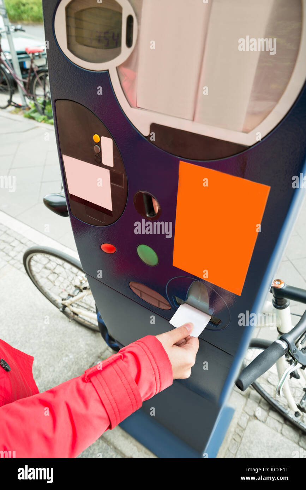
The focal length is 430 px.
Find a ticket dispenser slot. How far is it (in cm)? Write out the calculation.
Location: (199, 300)
Endpoints: (169, 281), (229, 320)
Size in the image = sqrt((229 - 169)^2 + (320 - 281)^2) = 72 px
Actual size ≈ 14.3 cm
Distance = focal length * actual size / size in the image = 430 * 14.3 / 72 = 85.4 cm
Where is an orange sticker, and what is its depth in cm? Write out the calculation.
Location: (217, 224)
Endpoints: (214, 170), (221, 287)
Size in the image = sqrt((221 - 214)^2 + (287 - 170)^2) = 117 px
Actual size ≈ 19.4 cm
Distance = focal length * actual size / size in the image = 430 * 19.4 / 117 = 71.3 cm
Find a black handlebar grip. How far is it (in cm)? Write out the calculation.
Location: (260, 365)
Endpoints: (237, 386), (282, 345)
Size in the image = sqrt((282 - 237)^2 + (386 - 345)^2) = 61 px
Actual size ≈ 12.7 cm
Distance = focal length * actual size / size in the image = 430 * 12.7 / 61 = 89.5 cm
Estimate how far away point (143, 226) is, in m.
0.82
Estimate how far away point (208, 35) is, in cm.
60.8
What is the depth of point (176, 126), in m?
0.67
